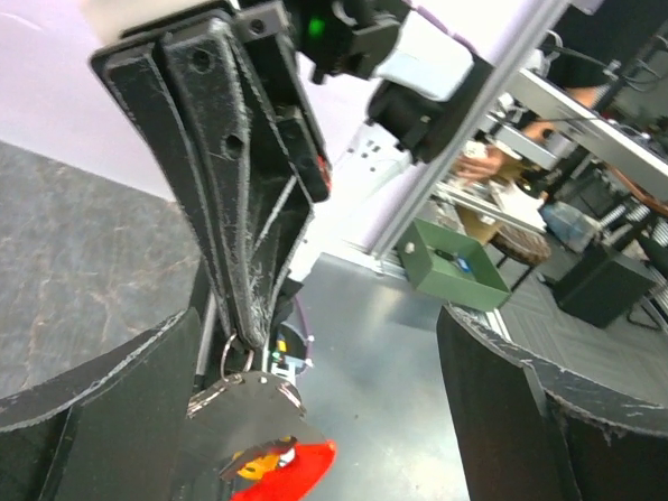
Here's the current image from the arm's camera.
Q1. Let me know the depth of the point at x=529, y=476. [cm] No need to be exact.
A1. 8cm

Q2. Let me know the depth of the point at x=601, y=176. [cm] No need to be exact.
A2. 390cm

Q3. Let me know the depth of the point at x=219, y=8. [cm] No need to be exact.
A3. 18cm

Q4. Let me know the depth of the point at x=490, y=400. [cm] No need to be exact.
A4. 10cm

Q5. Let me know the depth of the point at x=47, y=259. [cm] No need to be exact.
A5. 60cm

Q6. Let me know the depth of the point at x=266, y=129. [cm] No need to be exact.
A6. 20cm

